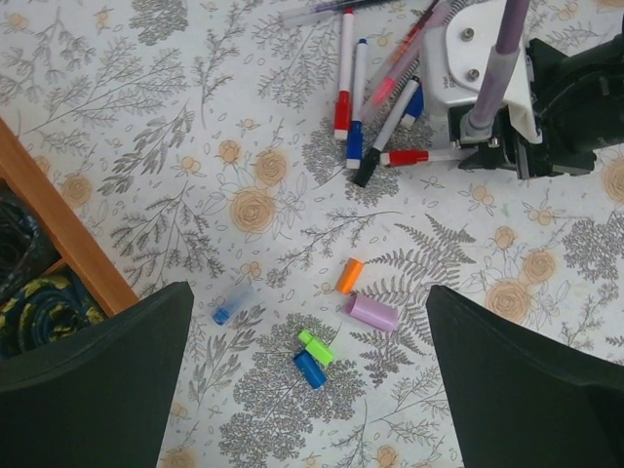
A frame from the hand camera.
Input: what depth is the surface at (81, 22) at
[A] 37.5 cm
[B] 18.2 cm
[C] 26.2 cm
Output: [A] 37.5 cm
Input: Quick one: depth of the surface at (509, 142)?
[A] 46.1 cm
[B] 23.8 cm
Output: [B] 23.8 cm
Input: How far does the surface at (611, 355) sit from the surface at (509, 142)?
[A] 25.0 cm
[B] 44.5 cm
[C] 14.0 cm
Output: [A] 25.0 cm
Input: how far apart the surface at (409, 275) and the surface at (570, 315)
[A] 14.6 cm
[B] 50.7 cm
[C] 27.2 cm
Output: [A] 14.6 cm
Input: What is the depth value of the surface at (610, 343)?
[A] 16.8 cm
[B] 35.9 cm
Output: [B] 35.9 cm
